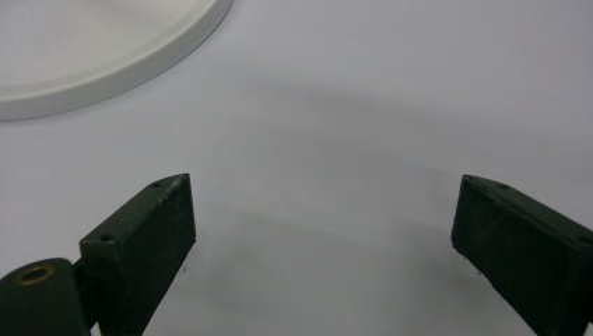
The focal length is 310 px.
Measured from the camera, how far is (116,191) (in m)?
0.121

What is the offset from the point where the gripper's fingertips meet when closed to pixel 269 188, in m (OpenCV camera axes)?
(-0.019, 0.002, 0.009)

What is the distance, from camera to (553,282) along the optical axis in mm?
61

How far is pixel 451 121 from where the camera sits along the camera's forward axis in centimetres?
13.7

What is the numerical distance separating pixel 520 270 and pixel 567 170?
0.086m

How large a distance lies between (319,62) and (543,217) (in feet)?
0.393

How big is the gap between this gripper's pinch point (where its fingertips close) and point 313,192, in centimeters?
0.9

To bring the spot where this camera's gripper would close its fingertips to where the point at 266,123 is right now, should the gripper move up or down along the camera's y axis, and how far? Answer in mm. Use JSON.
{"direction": "up", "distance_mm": 26}

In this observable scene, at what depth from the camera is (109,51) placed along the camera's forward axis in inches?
5.94

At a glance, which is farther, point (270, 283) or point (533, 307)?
point (270, 283)

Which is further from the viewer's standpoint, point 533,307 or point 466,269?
point 466,269

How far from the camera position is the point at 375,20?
17.4 centimetres

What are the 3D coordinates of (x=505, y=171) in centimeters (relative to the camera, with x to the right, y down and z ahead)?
(8.6, 0.2, 12.4)

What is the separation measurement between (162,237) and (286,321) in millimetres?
51

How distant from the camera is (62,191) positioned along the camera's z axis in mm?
121

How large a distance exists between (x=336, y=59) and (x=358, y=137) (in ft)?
0.164

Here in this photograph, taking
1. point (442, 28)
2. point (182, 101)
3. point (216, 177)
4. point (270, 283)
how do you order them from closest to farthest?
point (270, 283), point (216, 177), point (182, 101), point (442, 28)

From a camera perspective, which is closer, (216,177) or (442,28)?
(216,177)

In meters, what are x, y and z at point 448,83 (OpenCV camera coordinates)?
(0.075, -0.041, 0.149)

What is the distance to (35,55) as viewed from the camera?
0.149 metres

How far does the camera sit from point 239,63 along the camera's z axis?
156 millimetres

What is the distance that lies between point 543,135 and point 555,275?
0.099 metres

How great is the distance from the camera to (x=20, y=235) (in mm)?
112

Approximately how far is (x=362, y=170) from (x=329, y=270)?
4.3 centimetres

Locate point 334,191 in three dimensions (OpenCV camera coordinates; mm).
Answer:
(15, 9, 121)

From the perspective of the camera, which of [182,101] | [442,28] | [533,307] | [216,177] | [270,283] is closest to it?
[533,307]

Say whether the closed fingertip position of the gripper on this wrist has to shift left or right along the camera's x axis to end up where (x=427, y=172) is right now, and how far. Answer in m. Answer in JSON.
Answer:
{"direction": "right", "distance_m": 0.045}
